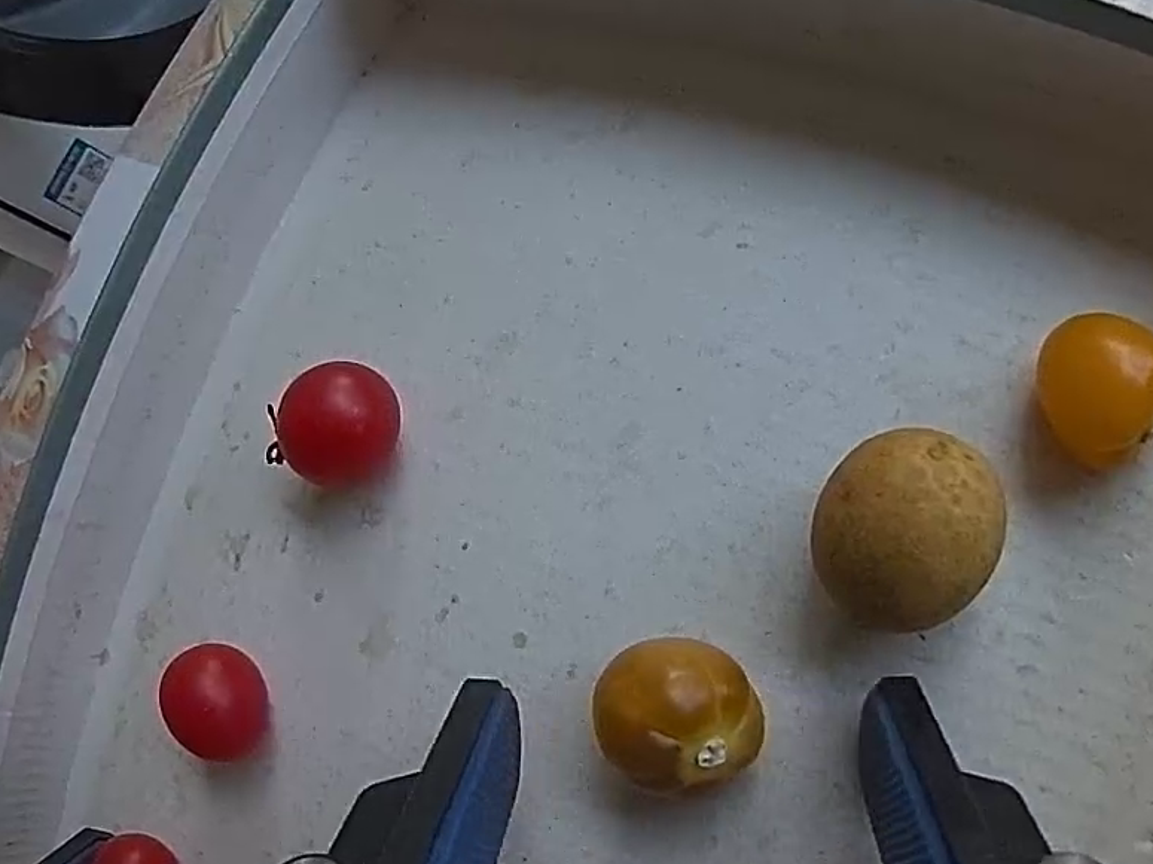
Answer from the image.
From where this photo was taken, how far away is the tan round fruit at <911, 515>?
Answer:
~11 cm
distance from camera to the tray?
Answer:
~15 cm
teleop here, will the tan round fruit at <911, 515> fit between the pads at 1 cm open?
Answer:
No
